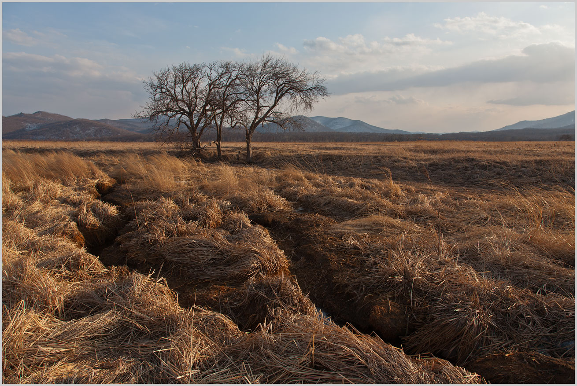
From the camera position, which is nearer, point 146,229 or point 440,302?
point 440,302

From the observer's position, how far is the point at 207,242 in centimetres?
427

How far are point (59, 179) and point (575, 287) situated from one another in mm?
11174

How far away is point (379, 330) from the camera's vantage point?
271 cm

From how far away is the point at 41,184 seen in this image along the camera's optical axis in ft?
22.5

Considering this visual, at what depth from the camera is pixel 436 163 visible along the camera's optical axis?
1374 centimetres

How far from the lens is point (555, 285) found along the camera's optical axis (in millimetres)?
3004

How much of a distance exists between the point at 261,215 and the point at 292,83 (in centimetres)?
1282

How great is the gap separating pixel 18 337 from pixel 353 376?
253cm

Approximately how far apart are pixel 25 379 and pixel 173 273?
2016mm

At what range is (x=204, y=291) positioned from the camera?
342cm

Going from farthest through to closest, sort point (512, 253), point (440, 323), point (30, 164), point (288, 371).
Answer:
1. point (30, 164)
2. point (512, 253)
3. point (440, 323)
4. point (288, 371)

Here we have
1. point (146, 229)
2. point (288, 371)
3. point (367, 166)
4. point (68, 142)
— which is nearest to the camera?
point (288, 371)

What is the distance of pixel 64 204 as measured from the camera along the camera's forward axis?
6105 millimetres

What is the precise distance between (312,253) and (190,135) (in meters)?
17.4

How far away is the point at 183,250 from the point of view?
4.20 meters

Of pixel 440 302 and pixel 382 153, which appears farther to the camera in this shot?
pixel 382 153

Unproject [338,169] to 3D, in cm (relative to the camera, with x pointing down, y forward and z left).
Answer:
(-125, 1498, -267)

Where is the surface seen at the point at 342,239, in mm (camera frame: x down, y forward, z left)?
(736, 4418, -851)

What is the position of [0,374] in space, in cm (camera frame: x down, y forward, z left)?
(122, 189, 194)

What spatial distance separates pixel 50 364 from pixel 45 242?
8.47 feet

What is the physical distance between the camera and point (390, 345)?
2.20 meters

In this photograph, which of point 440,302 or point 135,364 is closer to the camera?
point 135,364
